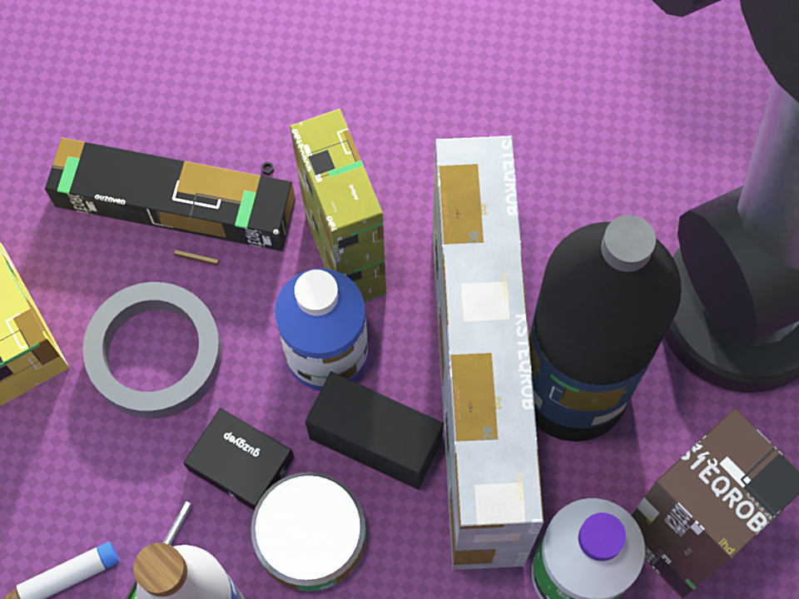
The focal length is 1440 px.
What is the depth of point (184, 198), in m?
1.155
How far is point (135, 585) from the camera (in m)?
1.074
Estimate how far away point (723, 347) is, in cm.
111.2
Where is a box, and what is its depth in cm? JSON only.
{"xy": [713, 502], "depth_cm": 92.7}
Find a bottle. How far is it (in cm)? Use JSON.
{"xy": [599, 324], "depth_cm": 89.2}
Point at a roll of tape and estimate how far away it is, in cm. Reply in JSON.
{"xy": [136, 305], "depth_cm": 114.5}
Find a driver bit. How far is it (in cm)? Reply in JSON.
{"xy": [196, 257], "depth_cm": 117.2}
